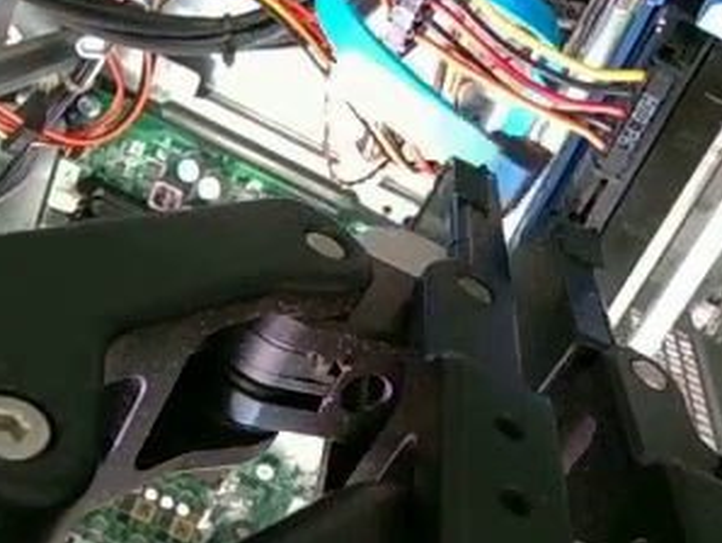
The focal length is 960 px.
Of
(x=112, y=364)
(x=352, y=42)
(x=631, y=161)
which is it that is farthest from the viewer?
(x=631, y=161)

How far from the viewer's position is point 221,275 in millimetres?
98

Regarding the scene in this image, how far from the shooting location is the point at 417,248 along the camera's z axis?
0.13 metres

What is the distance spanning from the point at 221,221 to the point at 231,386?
0.060 feet

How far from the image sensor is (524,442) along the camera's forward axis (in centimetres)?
9.1

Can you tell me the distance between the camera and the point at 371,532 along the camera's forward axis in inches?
3.22

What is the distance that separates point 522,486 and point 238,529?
364 mm

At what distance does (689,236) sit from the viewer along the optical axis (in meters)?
0.20

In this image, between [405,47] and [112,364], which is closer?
[112,364]

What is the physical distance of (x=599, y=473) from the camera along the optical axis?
11.2 cm

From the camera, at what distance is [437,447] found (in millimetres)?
87

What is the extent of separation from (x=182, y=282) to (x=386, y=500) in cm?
2.9

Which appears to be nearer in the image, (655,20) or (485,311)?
(485,311)

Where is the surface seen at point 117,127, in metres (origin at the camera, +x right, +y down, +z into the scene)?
(-0.085, -0.051, 0.350)

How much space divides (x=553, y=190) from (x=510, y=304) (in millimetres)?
84

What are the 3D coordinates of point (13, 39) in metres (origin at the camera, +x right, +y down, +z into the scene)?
(-0.107, -0.072, 0.311)

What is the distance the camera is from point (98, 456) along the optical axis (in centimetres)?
7.3

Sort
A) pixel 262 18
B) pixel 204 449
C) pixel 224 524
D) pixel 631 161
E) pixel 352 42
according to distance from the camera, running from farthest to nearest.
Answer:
1. pixel 224 524
2. pixel 262 18
3. pixel 631 161
4. pixel 352 42
5. pixel 204 449

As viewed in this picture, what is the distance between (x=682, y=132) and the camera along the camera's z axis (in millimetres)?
190

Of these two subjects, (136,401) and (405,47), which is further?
(405,47)

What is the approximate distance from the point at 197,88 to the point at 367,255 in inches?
10.35

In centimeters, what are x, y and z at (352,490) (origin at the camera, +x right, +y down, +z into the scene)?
(-0.1, 2.0, 8.6)

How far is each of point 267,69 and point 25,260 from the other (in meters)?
0.28
